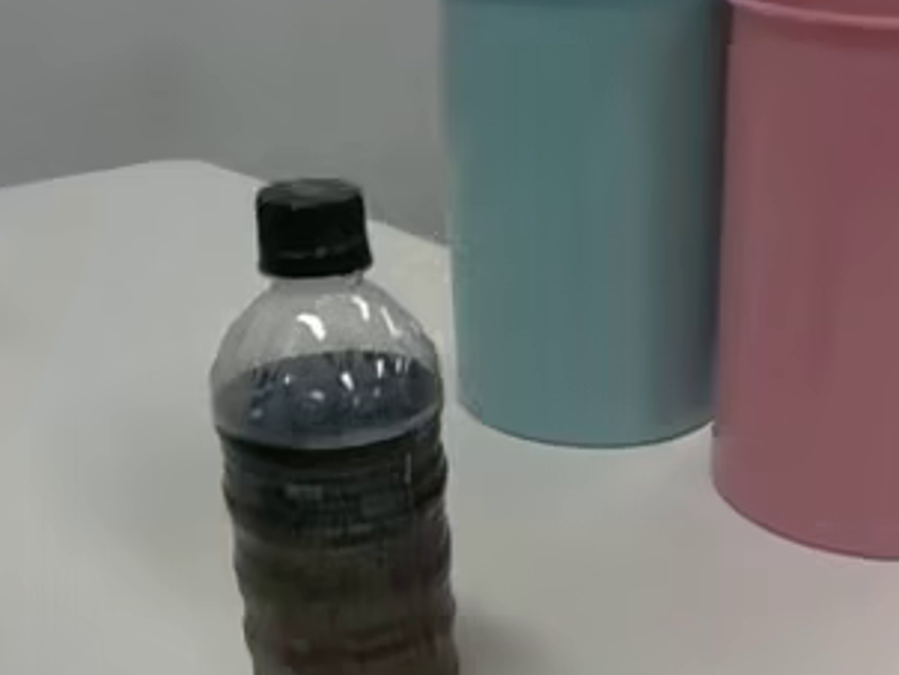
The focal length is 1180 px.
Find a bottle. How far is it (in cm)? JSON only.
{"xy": [328, 420], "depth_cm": 32.7}
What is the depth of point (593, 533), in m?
0.516
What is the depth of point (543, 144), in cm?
52.1
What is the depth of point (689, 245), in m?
0.552
